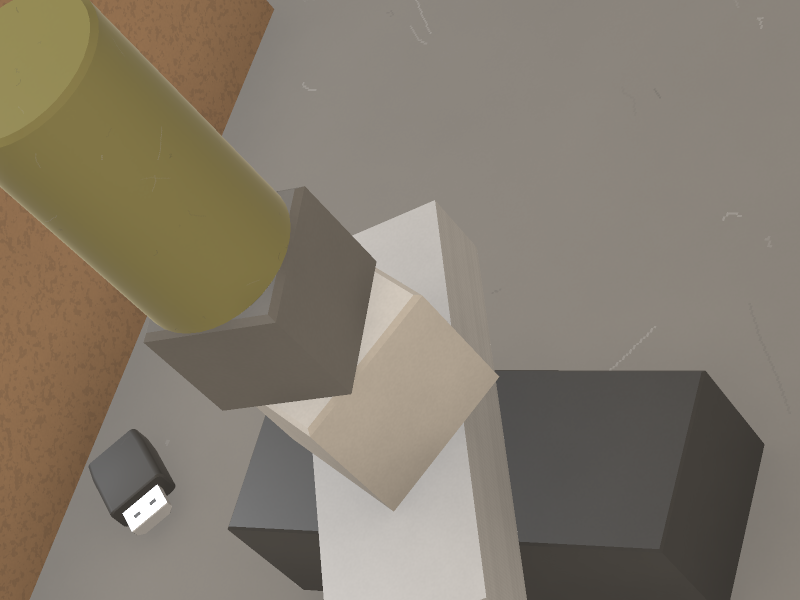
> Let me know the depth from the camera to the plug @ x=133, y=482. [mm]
About 667 millimetres.
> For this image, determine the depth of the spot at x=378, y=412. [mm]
It's about 519 millimetres away.
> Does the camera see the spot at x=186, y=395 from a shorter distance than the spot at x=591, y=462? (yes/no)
No
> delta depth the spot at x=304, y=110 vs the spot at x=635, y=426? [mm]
That's about 186 millimetres.
